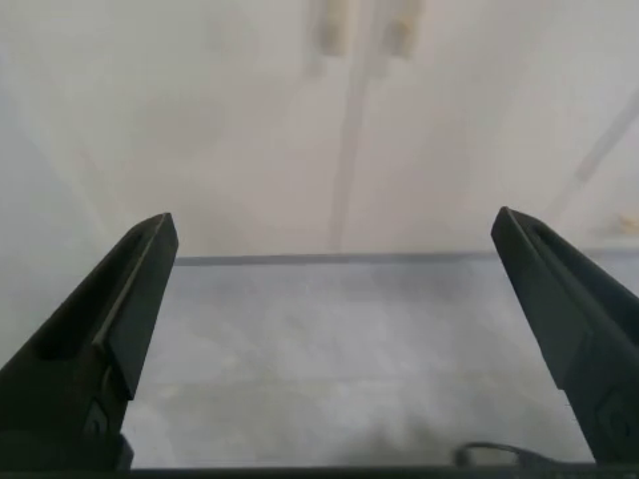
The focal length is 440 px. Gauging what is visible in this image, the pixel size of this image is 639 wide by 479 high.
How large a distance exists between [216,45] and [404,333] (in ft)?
2.05

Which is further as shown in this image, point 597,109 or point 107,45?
point 597,109

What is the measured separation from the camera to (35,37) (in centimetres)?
43.7

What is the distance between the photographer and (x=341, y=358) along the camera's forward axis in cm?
82.5

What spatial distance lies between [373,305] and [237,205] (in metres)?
0.37

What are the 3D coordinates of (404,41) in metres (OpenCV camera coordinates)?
(0.093, -0.218, 0.481)

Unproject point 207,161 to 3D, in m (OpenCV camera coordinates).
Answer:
(-0.156, -0.108, 0.595)

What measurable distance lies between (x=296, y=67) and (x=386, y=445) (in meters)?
0.63

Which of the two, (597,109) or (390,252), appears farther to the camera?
(390,252)

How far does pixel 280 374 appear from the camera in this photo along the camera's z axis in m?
0.80

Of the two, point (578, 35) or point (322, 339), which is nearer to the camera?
point (578, 35)

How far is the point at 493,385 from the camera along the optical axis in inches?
32.61

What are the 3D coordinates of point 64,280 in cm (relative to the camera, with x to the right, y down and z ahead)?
(-36.3, 5.8, 60.2)

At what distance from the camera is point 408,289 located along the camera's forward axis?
91.2 centimetres

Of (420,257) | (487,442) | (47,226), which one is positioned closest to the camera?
(47,226)

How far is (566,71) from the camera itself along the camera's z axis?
1.764ft

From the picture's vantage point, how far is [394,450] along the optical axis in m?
0.75

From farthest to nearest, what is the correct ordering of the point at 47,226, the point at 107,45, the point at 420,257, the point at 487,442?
the point at 420,257
the point at 487,442
the point at 47,226
the point at 107,45

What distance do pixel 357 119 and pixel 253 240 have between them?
0.29 m

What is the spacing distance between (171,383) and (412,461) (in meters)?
0.45

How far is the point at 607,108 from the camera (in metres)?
0.59

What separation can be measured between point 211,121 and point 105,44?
0.14 m

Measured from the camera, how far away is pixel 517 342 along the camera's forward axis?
2.877 ft
